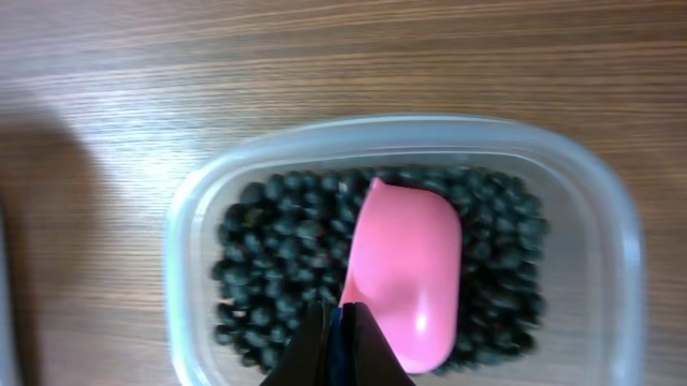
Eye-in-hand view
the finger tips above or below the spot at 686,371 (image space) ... above
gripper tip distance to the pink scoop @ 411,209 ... 5.7 centimeters
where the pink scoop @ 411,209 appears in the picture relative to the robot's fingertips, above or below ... above
